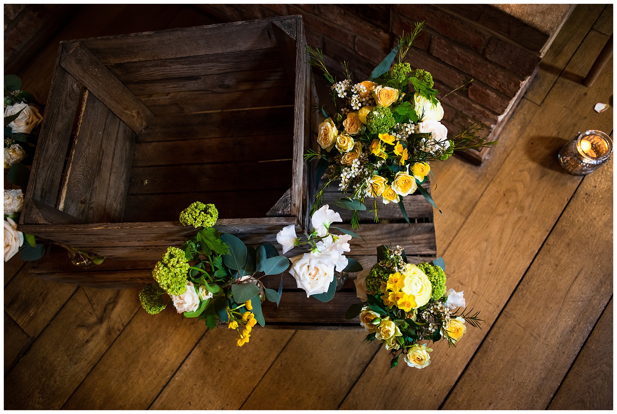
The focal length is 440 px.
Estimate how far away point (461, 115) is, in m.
0.872
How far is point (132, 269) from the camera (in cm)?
77.5
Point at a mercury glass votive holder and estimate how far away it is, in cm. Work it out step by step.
Pixel: (585, 152)
Edge pixels: (561, 165), (611, 139)
Apparent span = √((611 − 561)² + (165 − 139)²) = 56 px
Real span ≈ 11.2 cm
Depth = focal length × real span ÷ apparent span = 440 × 11.2 ÷ 56 = 88.0 cm
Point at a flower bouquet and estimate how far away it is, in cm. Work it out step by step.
Pixel: (384, 134)
Edge pixels: (344, 206), (421, 25)
Apparent span = √((421 − 344)² + (206 − 25)²) = 197 px
Real span ≈ 27.2 cm
Depth = focal length × real span ÷ apparent span = 440 × 27.2 ÷ 197 = 60.8 cm
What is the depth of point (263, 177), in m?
0.806
